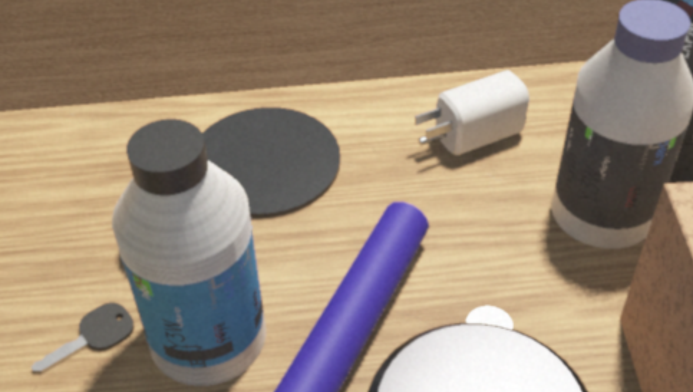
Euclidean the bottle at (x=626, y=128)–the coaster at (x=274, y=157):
7.8 inches
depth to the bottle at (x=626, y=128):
16.5 inches
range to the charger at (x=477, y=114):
19.9 inches
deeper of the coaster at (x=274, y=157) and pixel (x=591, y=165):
The coaster at (x=274, y=157)
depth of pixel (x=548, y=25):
70.4 inches
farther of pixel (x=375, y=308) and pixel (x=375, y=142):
Pixel (x=375, y=142)
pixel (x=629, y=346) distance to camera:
17.0 inches
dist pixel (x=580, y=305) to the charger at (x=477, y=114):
4.7 inches
